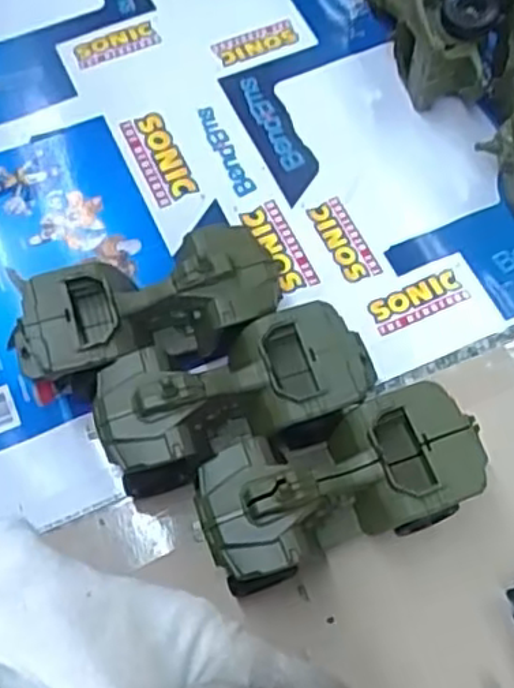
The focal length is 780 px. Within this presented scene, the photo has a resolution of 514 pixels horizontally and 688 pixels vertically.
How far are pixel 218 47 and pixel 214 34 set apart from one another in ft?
0.046

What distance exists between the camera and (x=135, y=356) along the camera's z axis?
0.512m

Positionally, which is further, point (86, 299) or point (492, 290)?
point (492, 290)

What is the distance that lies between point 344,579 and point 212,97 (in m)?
0.422

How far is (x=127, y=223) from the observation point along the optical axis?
2.072 ft

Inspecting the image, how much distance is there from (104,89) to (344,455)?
403 millimetres

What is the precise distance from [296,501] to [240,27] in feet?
1.540

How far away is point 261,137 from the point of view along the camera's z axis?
67.7cm

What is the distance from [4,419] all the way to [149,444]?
14.0 centimetres

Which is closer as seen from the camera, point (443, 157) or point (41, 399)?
point (41, 399)

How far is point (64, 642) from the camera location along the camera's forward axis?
260 mm

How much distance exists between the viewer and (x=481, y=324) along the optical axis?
0.595m

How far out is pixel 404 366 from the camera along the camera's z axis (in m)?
0.581

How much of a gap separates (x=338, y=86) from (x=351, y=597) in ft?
1.445

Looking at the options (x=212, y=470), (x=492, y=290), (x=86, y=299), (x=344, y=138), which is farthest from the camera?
(x=344, y=138)

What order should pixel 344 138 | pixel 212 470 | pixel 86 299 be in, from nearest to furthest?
pixel 212 470, pixel 86 299, pixel 344 138

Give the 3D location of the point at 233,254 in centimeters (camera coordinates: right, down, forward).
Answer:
(-1.6, -6.1, 53.8)

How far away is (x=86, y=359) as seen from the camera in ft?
1.683

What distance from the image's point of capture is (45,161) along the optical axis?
66.1 cm

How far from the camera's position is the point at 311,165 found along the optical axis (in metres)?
0.664

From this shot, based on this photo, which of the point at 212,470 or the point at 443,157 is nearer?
the point at 212,470

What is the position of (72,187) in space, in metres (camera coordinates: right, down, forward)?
(-0.154, -0.130, 0.652)

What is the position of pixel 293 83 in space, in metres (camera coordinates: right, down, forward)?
(0.033, -0.232, 0.702)
